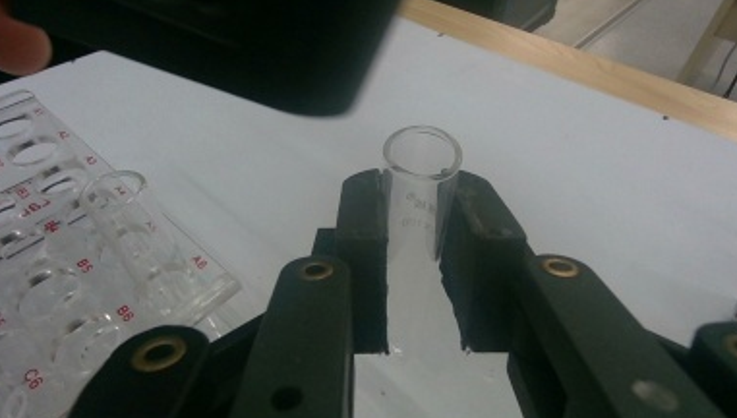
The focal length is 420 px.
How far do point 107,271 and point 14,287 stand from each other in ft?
0.087

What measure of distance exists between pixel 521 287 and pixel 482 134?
229 millimetres

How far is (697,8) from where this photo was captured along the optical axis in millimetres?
2137

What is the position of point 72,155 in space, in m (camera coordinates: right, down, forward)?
(-0.115, -0.021, 0.167)

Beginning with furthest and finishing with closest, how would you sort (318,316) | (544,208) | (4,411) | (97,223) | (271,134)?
(271,134) > (544,208) > (97,223) > (4,411) > (318,316)

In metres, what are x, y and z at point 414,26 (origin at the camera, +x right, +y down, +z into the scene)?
(0.045, -0.174, 0.400)

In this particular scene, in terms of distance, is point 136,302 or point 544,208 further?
point 544,208

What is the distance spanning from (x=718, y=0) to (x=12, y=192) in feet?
10.139

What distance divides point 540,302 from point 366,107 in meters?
0.262

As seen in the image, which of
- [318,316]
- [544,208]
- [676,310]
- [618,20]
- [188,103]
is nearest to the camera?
[318,316]

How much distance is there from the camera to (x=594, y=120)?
0.298 meters

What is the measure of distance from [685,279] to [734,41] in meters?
1.347

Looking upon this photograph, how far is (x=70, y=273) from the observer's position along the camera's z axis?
0.130m

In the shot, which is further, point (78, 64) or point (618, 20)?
point (618, 20)

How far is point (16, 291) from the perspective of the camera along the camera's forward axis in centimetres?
12.7

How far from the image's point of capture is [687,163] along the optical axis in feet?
0.874

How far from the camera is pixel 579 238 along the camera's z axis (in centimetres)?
22.5

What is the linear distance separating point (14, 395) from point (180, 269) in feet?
0.157

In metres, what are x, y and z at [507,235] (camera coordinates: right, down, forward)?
(0.026, 0.005, 0.077)

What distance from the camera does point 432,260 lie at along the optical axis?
9.7 centimetres

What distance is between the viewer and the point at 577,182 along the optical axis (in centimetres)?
25.5

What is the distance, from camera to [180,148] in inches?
10.98
